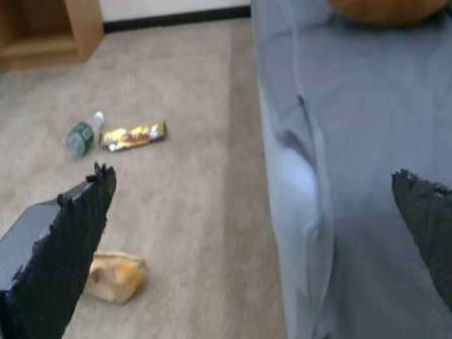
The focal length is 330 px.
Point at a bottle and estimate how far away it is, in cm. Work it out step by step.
Position in the image: (81, 138)
Opposite edges: (69, 151), (103, 114)
Size in pixels = √((103 − 69)² + (151 − 114)²) = 50 px
Actual size ≈ 15.9 cm
Depth = focal length × actual size / size in pixels = 330 × 15.9 / 50 = 104.9 cm
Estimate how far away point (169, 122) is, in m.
1.101
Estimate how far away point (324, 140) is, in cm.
36.5
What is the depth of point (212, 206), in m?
0.819
